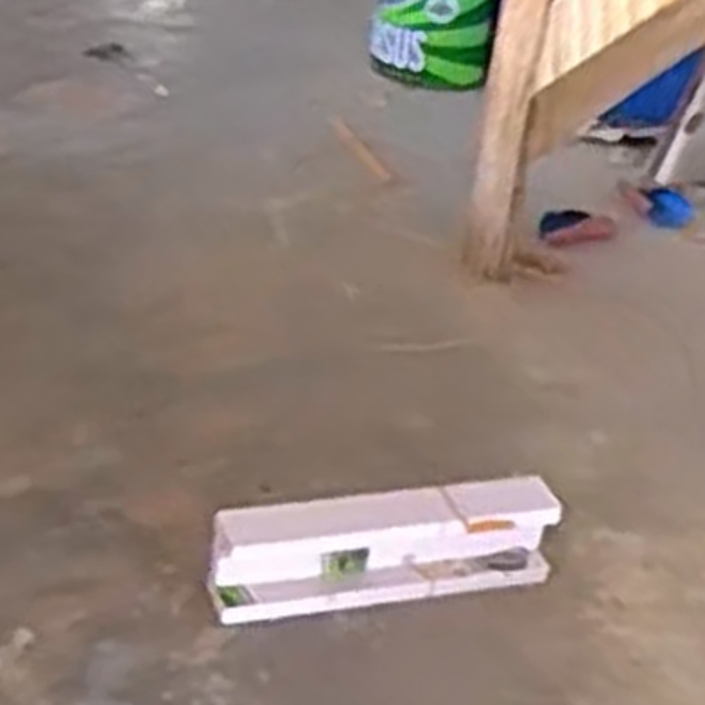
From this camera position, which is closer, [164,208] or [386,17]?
[164,208]

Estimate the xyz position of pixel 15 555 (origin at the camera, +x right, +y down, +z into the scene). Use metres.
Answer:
(-0.265, 0.158, 1.097)

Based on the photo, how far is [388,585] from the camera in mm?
1116

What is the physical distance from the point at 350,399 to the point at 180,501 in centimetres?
20.9

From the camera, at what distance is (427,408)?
4.363 ft

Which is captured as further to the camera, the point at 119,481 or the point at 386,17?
the point at 386,17

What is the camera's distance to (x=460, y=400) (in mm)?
1346

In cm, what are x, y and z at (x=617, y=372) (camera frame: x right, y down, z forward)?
(27.3, 1.8, 147.2)

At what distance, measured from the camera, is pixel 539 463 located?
4.224 ft

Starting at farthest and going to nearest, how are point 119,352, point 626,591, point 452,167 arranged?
point 452,167 > point 119,352 > point 626,591

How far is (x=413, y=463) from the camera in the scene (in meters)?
1.260

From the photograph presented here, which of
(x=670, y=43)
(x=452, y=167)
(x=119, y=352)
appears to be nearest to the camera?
(x=119, y=352)

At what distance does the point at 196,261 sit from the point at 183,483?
360 mm

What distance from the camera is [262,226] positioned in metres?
1.617

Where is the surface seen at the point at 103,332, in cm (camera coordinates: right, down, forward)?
(-24.4, -1.9, 135.8)

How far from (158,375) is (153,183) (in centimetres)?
42.1

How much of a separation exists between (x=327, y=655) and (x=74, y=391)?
0.376 meters

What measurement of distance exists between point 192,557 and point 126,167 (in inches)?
27.16

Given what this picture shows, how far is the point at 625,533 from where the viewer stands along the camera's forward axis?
122.2 centimetres

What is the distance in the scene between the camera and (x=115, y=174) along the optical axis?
5.447 ft

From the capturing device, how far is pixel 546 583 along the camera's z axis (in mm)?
1157

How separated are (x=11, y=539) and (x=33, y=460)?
0.100 meters

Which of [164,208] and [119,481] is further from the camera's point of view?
[164,208]
